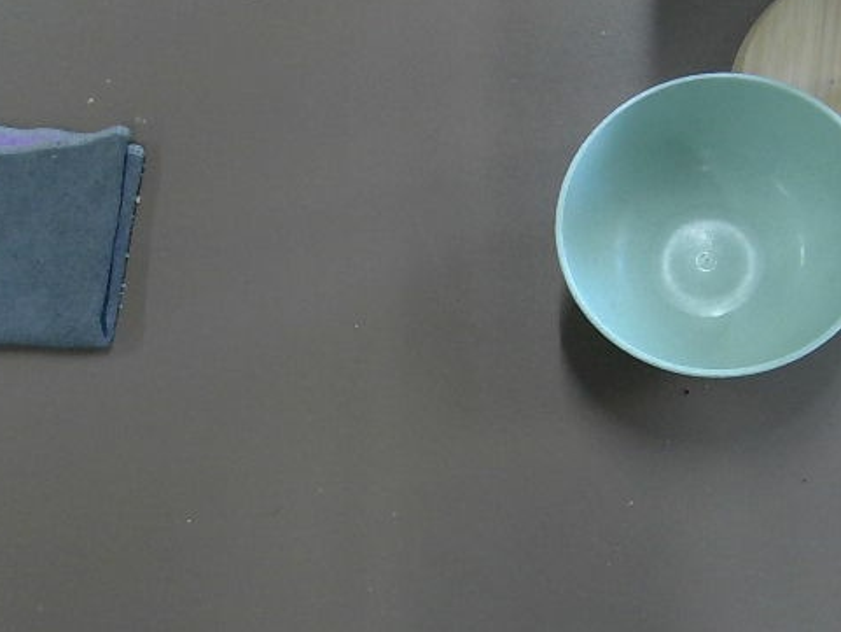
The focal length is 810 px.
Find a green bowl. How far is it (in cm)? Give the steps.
Location: (722, 212)
Edge pixels: (722, 74), (722, 375)
Size in pixels = 375 - 74 = 301 px
Real size ≈ 13.1 cm
Depth = focal length × real size / size in pixels = 810 × 13.1 / 301 = 35.3 cm
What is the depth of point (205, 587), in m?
0.40
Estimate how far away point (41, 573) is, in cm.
42.0
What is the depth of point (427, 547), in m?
0.39
